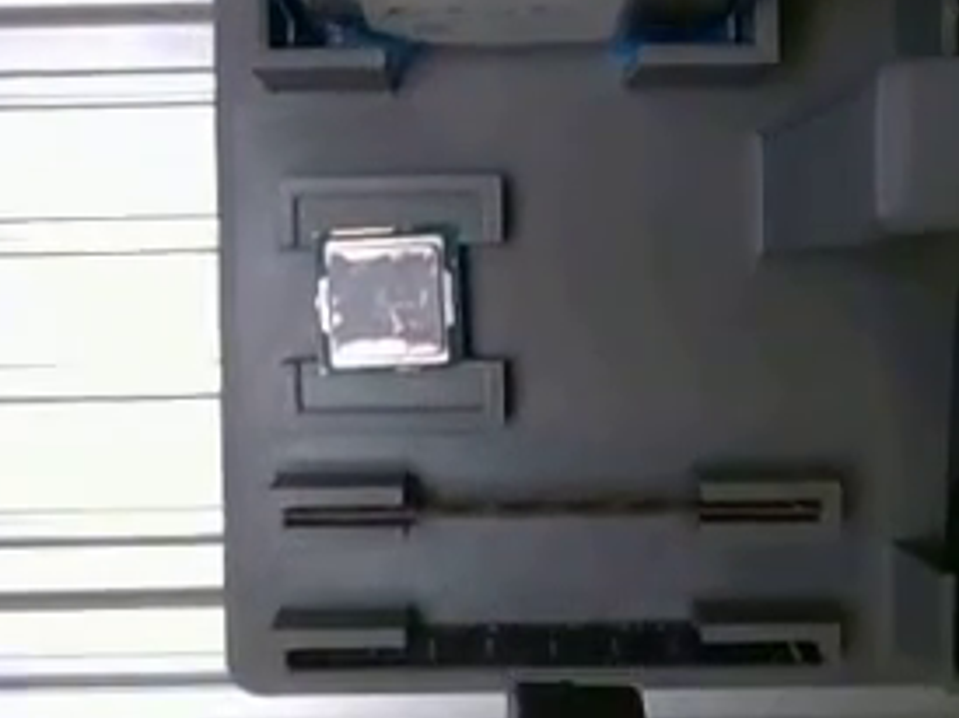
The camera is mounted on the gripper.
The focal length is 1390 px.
**Question:** Is the small square silver processor chip more than 48 millimetres in width?
**Answer:** no

